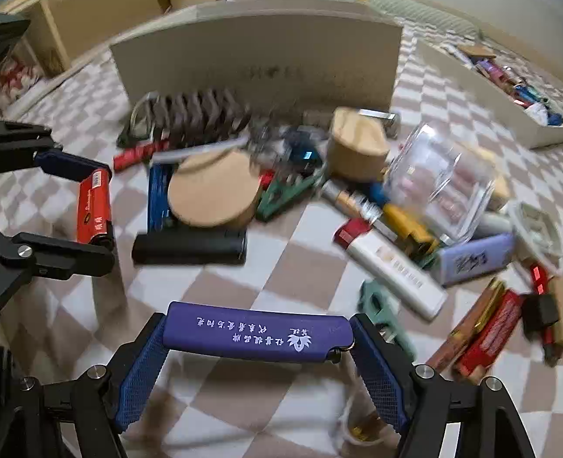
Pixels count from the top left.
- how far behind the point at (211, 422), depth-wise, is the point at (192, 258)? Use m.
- Approximately 0.057 metres.
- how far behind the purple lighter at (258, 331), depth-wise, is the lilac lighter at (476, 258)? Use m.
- Approximately 0.045 metres.
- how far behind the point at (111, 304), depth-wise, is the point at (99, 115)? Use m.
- Approximately 0.160 metres.
